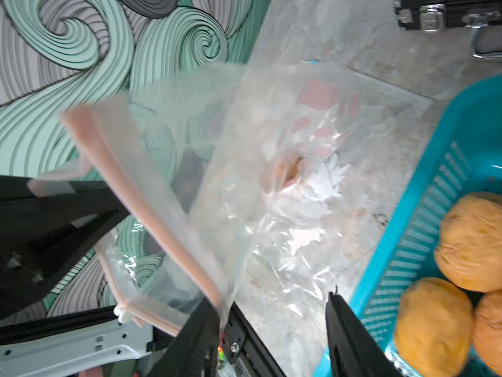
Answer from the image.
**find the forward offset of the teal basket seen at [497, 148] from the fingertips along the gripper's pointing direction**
15.5 cm

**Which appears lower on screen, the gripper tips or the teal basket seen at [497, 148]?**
the gripper tips

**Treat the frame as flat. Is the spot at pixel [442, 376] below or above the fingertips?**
below

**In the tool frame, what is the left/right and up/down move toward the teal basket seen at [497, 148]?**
23.4 cm to the right and 2.2 cm up

